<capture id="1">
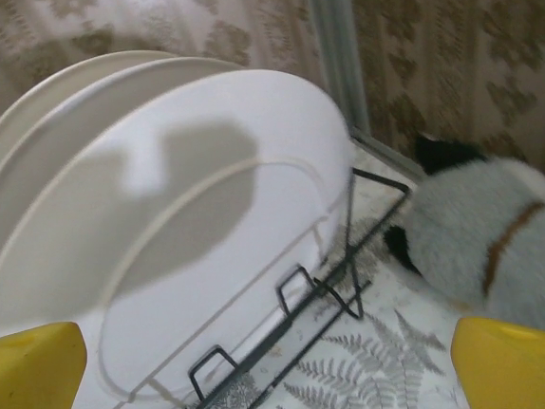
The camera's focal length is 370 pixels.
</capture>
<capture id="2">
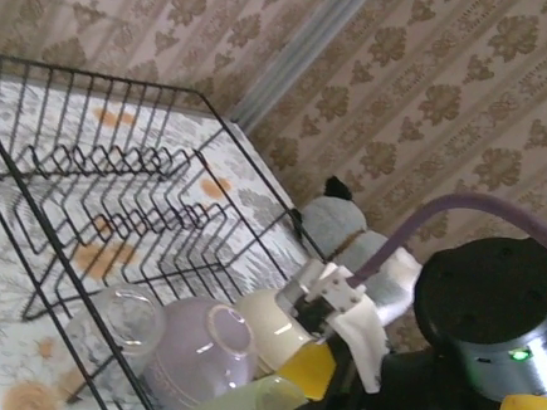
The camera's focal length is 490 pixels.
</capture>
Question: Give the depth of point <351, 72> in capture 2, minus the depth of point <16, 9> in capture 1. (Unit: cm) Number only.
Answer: 55.0

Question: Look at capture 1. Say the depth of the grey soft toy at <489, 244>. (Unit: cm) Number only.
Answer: 24.8

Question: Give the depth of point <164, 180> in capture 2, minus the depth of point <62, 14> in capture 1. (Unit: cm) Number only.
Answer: 28.4

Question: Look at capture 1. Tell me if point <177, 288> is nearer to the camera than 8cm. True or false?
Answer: false

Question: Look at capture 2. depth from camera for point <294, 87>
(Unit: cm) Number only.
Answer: 98.5

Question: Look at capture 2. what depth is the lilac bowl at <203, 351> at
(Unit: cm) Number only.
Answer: 39.6

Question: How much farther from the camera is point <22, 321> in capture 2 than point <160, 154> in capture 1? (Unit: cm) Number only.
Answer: 24.0

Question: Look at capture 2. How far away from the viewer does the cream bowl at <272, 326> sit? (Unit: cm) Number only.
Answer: 48.0

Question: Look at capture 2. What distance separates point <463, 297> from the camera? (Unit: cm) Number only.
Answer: 22.2

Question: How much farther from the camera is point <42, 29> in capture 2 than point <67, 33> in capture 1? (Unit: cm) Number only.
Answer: 21.4

